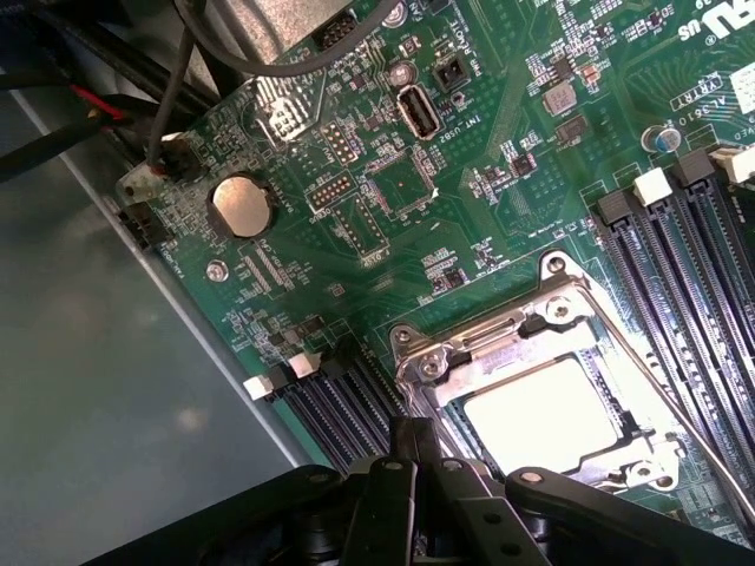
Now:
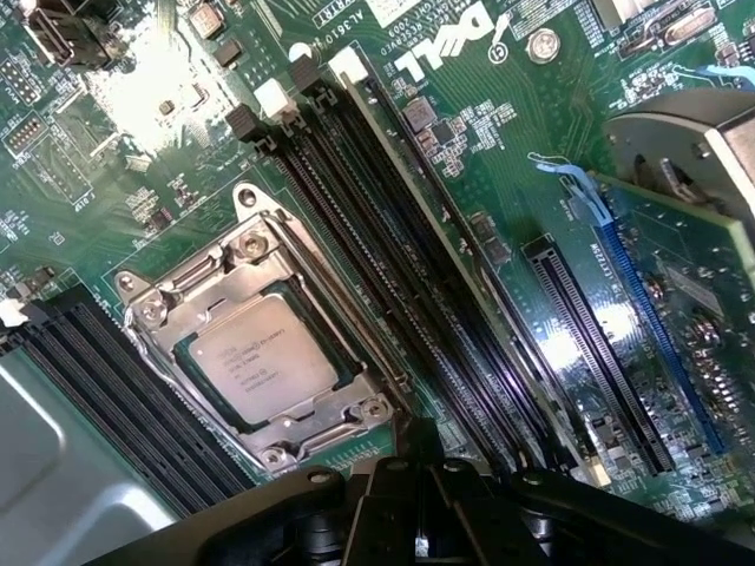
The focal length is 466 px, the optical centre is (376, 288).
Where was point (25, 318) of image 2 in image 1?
[311, 370]
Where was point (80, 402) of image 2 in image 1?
[325, 446]
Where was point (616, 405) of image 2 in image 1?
out of view
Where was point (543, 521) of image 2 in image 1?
on the gripper
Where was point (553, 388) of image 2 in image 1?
out of view
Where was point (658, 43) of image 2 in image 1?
out of view
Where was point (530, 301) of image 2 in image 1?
out of view
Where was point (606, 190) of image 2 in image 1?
out of view
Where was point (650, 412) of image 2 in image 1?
out of view
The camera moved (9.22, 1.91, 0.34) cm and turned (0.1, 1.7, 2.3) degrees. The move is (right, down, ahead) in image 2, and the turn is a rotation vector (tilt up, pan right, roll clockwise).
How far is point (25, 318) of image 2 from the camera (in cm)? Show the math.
Match in image 1: (311, 370)
Lens distortion: small
Corrected for the turn = (311, 370) rotated by (-0.1, -1.7, -2.3) degrees = (300, 374)
Disparity in x = 300 - 25 = 275 px
Pixels from centre = 300 - 376 = -76 px
Depth = (focal length * move right - pixels from centre * move ahead) / disparity = (466 * 9.22 - (-76) * 0.34) / 275 = (4296.52 - (-25.84)) / 275 = 4322.36 / 275 = 15.7 cm
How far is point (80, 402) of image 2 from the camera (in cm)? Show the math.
Match in image 1: (325, 446)
Lens distortion: small
Corrected for the turn = (325, 446) rotated by (-0.1, -1.7, -2.3) degrees = (317, 450)
Disparity in x = 317 - 80 = 237 px
Pixels from centre = 317 - 376 = -59 px
Depth = (focal length * move right - pixels from centre * move ahead) / disparity = (466 * 9.22 - (-59) * 0.34) / 237 = (4296.52 - (-20.06)) / 237 = 4316.58 / 237 = 18.2 cm
